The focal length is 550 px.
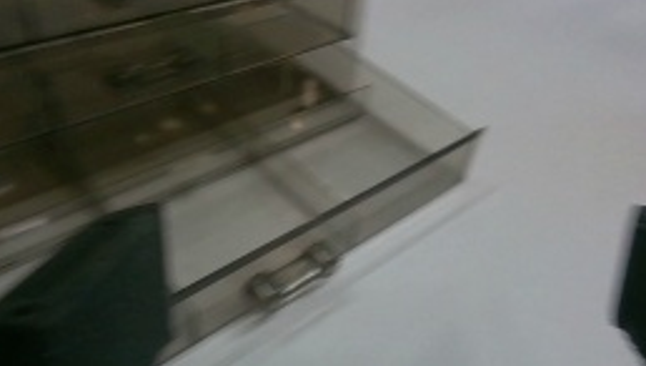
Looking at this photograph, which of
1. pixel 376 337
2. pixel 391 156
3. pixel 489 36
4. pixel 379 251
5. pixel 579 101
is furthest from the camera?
pixel 489 36

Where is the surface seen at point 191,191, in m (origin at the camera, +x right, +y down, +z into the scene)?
(-0.056, 0.004, 0.236)

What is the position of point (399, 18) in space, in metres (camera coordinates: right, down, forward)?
(0.056, -0.120, 0.404)

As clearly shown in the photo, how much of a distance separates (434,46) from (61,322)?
349 mm

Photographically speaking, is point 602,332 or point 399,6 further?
point 399,6

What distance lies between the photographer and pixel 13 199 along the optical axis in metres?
0.220

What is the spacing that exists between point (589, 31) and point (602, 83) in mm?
88

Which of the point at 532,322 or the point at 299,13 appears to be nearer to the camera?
the point at 532,322

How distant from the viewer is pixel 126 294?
0.074 m

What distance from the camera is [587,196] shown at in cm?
26.6

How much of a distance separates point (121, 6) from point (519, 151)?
0.205 m

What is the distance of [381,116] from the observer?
28.6cm

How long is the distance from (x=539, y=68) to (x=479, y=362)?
0.249 meters

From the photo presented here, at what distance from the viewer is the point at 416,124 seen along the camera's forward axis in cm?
27.2

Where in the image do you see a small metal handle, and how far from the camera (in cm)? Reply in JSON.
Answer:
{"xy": [294, 274], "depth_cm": 19.1}

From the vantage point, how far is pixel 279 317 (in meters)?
0.193

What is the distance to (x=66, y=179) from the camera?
23.2 cm

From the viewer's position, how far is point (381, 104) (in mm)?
283
